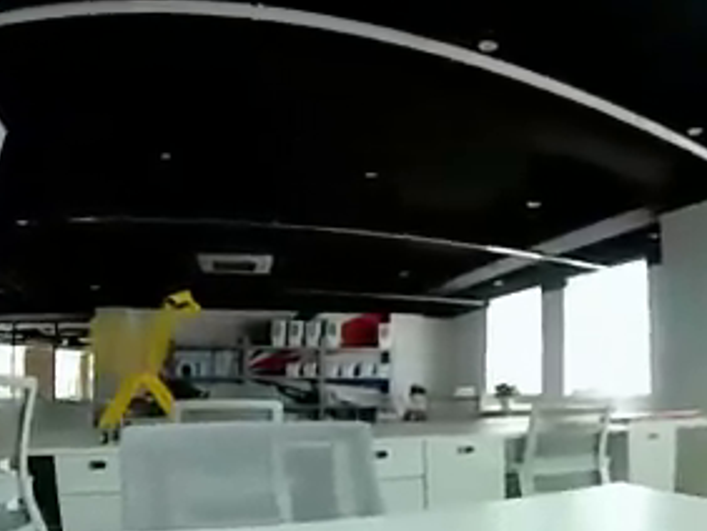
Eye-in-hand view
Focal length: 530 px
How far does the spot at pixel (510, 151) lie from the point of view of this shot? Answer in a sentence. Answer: Measured from the camera, the spot at pixel (510, 151) is 3.72 meters away.
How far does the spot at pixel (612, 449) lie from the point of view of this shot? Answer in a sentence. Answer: Measured from the camera, the spot at pixel (612, 449) is 2.44 meters away.
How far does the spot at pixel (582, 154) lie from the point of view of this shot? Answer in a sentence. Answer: Measured from the camera, the spot at pixel (582, 154) is 3.62 meters away.
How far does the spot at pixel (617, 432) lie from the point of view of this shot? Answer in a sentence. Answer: Measured from the camera, the spot at pixel (617, 432) is 2.43 meters away.
